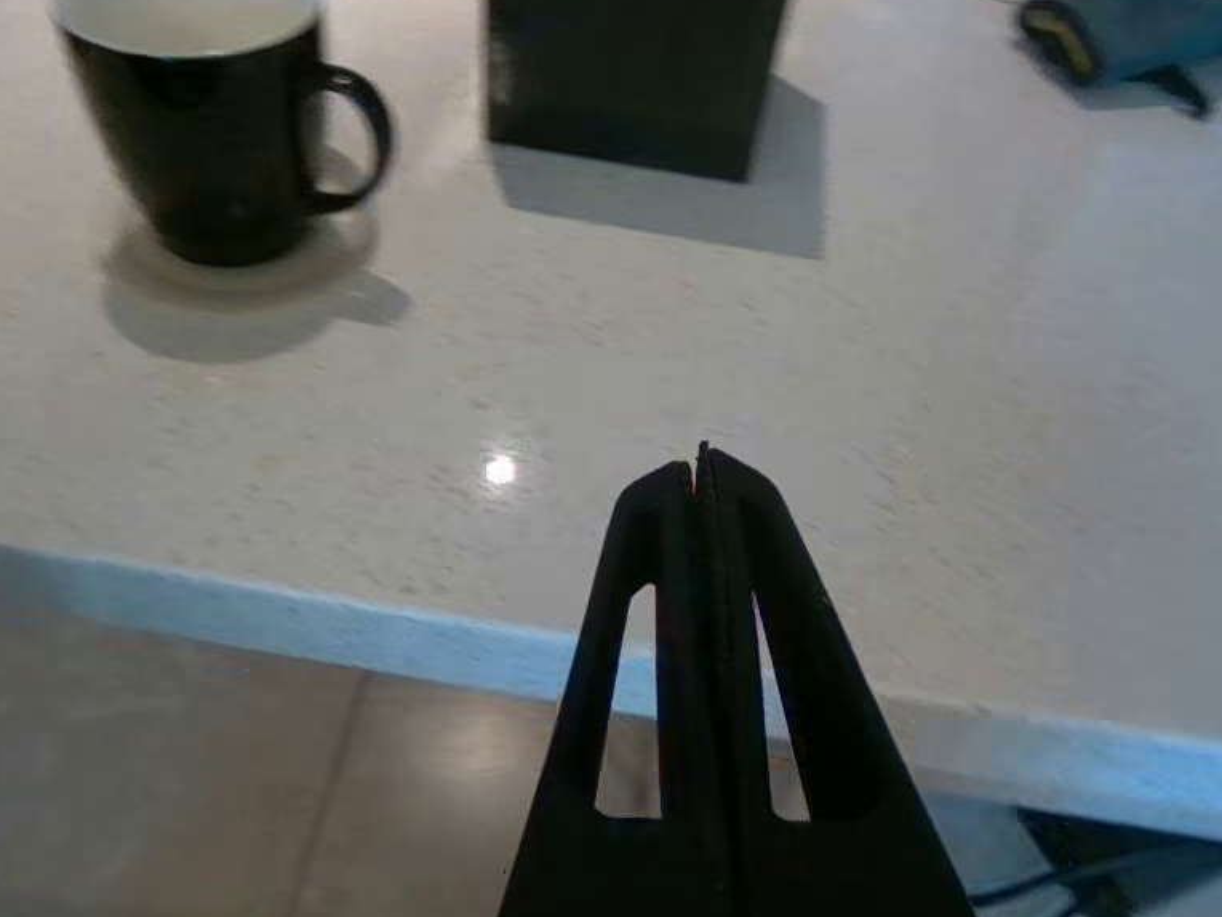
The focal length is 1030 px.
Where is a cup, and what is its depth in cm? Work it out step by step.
Location: (215, 96)
Opposite edges: (108, 152), (325, 29)
Size in pixels = sqrt((325 - 108)^2 + (152 - 29)^2) = 249 px
Real size: about 9.1 cm
Distance = focal length * real size / size in pixels = 1030 * 9.1 / 249 = 37.6 cm
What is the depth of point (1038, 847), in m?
0.669
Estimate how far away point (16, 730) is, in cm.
122.5
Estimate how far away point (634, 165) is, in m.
0.464
